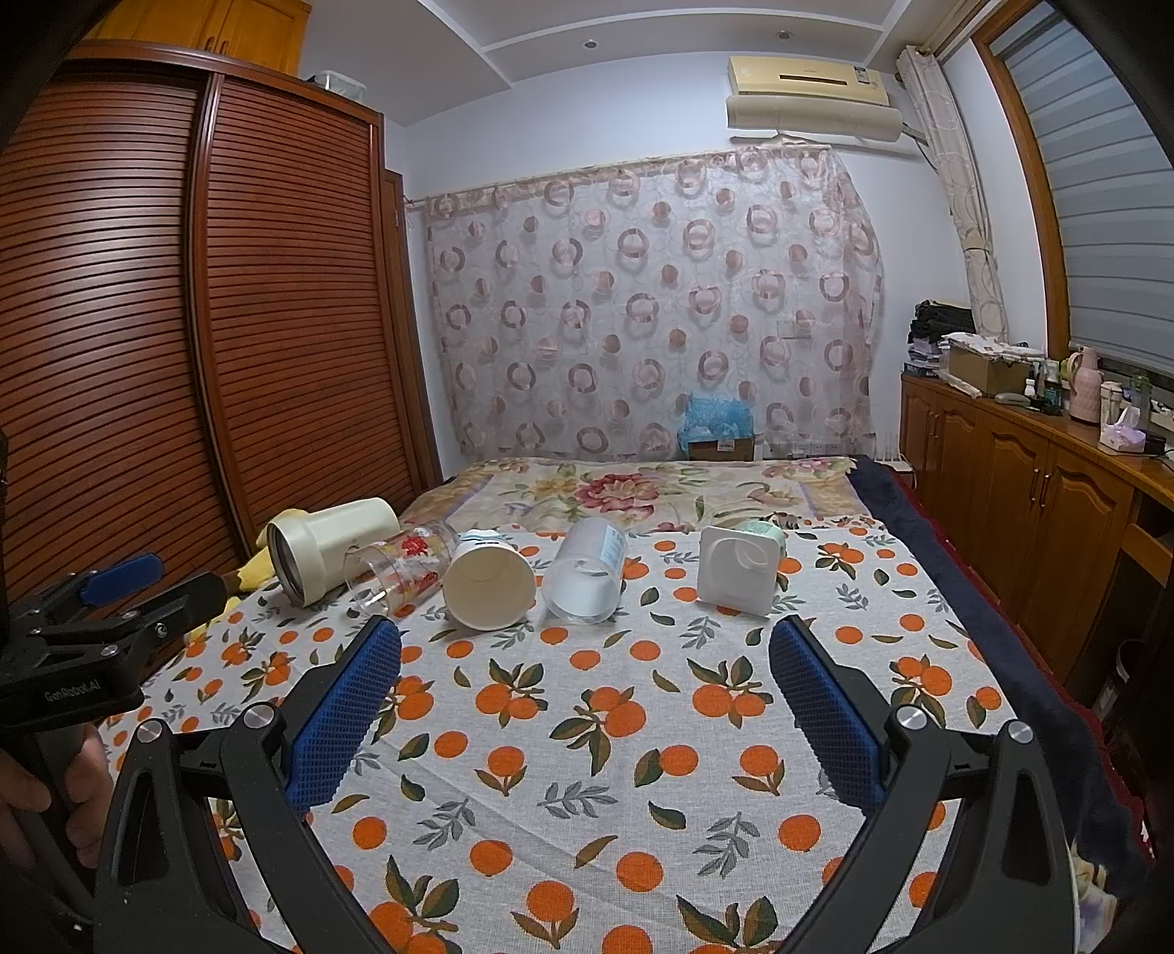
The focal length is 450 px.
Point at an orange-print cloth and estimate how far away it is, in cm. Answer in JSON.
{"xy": [617, 787], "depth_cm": 19.6}
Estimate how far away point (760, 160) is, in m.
1.599
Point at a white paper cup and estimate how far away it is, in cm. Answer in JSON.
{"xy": [491, 588], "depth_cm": 33.2}
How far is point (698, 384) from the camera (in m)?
2.110
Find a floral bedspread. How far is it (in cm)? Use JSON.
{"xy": [540, 494], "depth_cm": 139.5}
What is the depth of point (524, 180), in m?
1.895
